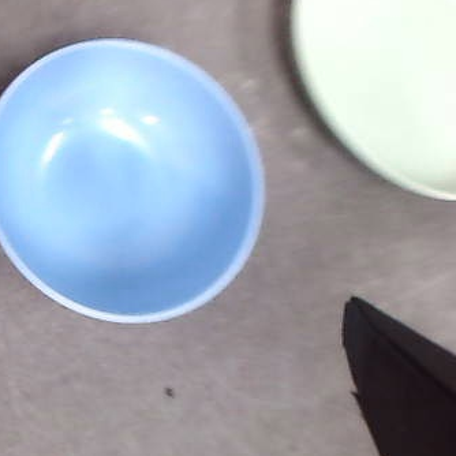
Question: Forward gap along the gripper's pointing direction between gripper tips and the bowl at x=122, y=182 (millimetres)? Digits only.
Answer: 211

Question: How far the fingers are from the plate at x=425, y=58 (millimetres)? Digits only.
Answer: 384

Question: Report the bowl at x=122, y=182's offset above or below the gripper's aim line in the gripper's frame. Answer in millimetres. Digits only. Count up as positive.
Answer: -54

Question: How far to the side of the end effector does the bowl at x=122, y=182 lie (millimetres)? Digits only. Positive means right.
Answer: -16

